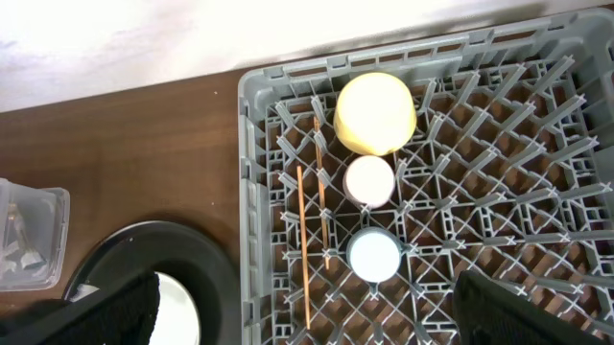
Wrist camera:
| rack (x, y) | x=499, y=144 |
